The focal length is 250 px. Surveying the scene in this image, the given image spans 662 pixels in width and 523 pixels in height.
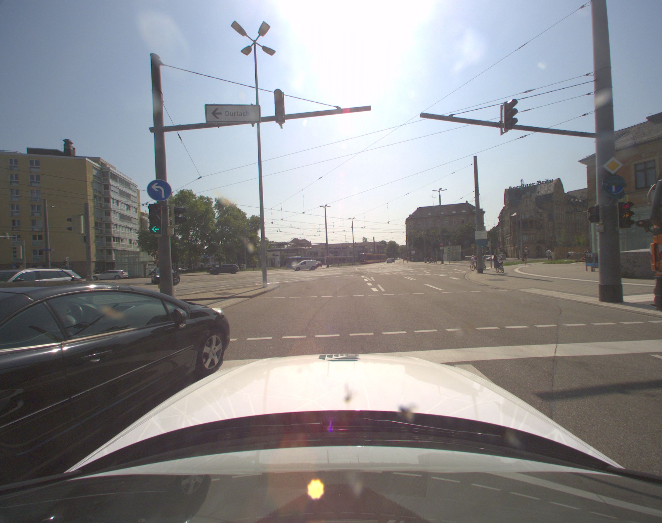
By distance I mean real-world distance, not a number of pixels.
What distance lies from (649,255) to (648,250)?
105 millimetres

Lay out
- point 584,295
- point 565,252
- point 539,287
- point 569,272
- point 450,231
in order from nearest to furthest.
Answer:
point 584,295, point 539,287, point 569,272, point 565,252, point 450,231

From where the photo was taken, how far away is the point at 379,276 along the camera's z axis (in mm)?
21166

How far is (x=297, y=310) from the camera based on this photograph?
25.4ft

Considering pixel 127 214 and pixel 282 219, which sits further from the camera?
pixel 127 214

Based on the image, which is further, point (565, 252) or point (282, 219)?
point (565, 252)

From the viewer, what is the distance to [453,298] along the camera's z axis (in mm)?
9656

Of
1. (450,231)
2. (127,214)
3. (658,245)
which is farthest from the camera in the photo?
(450,231)

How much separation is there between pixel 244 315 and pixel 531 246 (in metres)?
94.8

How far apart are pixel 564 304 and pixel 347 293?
25.7ft

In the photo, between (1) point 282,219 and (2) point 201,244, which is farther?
(2) point 201,244

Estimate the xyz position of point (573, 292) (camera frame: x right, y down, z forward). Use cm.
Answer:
(965, 129, 1004)

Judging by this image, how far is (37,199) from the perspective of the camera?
45.5m

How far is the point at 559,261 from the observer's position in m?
28.6

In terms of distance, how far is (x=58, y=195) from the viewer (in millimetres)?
46050

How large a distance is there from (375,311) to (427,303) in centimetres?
232

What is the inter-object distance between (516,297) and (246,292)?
451 inches

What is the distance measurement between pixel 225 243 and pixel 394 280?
56.2 metres

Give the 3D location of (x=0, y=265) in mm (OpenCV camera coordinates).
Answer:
(-59396, 887, 43860)

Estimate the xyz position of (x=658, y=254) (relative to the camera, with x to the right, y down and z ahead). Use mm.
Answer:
(5429, -86, 4165)

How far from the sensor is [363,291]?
12.4 metres

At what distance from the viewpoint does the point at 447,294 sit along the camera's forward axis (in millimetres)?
10718

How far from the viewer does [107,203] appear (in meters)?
52.0
